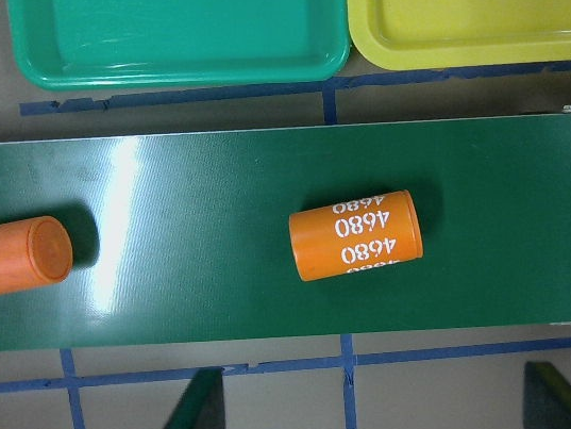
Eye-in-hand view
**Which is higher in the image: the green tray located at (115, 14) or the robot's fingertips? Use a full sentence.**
In the image, the green tray located at (115, 14) appears higher than the robot's fingertips.

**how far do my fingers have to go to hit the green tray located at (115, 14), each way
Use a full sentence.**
To touch the green tray located at (115, 14), the robot must shift its gripper 18.4 cm left, 18.1 cm up and 24.2 cm forward.

